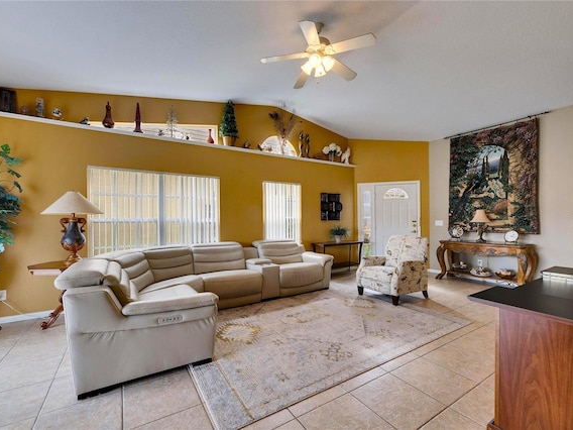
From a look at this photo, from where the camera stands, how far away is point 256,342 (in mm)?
2726

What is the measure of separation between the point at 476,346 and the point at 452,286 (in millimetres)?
2507

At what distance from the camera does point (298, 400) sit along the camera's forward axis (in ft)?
6.19

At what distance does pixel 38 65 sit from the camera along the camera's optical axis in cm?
302

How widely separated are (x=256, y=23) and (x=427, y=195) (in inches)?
191

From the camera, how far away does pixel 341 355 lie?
8.14 ft

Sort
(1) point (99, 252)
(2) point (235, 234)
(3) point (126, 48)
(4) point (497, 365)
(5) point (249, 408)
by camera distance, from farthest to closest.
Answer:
(2) point (235, 234), (1) point (99, 252), (3) point (126, 48), (5) point (249, 408), (4) point (497, 365)

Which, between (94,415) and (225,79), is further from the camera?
(225,79)

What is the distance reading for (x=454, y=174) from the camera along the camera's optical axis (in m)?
5.48

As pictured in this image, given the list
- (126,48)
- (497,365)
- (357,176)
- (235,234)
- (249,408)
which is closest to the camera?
(497,365)

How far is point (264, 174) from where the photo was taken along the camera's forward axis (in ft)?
16.9

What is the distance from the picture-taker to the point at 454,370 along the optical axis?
2256 mm

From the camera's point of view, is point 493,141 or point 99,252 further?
point 493,141

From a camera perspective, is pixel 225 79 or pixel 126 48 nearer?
pixel 126 48

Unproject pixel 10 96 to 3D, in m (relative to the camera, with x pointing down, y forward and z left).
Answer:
(-1.47, 3.34, 3.42)

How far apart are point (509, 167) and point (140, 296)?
606 centimetres

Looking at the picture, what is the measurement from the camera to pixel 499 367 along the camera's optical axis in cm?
151

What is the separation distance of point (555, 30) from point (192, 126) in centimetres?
468

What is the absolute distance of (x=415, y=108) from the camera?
15.1 feet

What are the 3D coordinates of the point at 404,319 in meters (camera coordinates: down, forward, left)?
(1.28, 3.33, -1.43)

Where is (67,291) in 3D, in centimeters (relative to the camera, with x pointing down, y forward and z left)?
(55, 195, 159)

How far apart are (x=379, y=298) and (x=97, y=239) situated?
13.7 ft

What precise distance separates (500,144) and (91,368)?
21.3 feet
